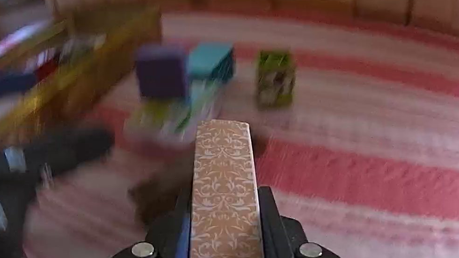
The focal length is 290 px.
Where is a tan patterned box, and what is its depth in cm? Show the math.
Position in the image: (223, 196)
Endpoints: (192, 213), (258, 213)
Size in the image = 258 - 192 = 66 px
Real size: about 2.4 cm
Depth = focal length * real size / size in the image = 290 * 2.4 / 66 = 10.5 cm
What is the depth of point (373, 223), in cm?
14.8
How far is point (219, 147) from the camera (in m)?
0.124
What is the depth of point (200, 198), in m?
0.104
